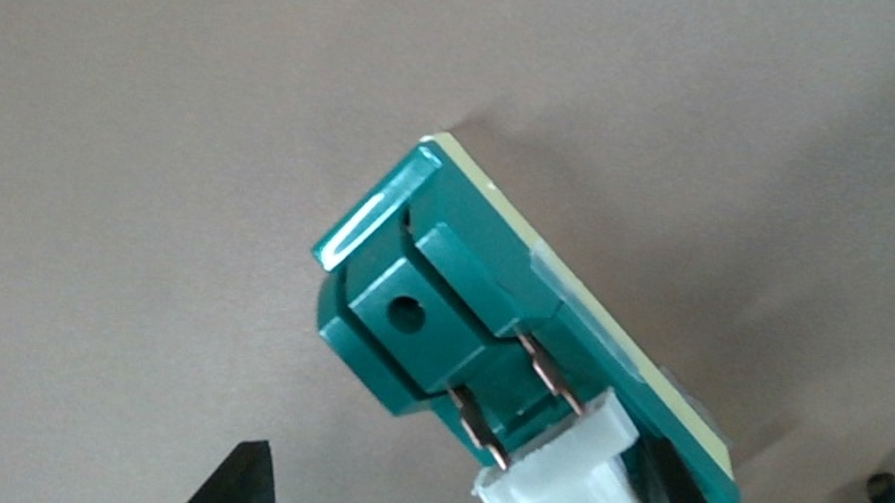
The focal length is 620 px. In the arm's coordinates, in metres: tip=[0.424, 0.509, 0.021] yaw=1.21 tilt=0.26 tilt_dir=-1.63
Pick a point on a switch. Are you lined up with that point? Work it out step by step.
Switch: at (509, 384)
Spot straight below the gripper: (478, 406)
Offset right in the image ≈ 0.016 m
Offset up in the image ≈ 0.024 m
Image right, in the arm's axes = (cos(yaw), sin(yaw)) = (cos(1.21), sin(1.21)) = (0.353, 0.936)
Image up, in the arm's axes = (-sin(yaw), cos(yaw)) = (-0.936, 0.353)
Move = offset right × image right + offset up × image up = 0.016 × (0.353, 0.936) + 0.024 × (-0.936, 0.353) = (-0.017, 0.023) m
Goal = tip + move = (0.424, 0.509) + (-0.017, 0.023) = (0.407, 0.532) m
Length of the move = √((-0.017)² + 0.023²) = 0.029 m
Lined up (within 0.02 m)? 0.029 ≥ 0.02, so no
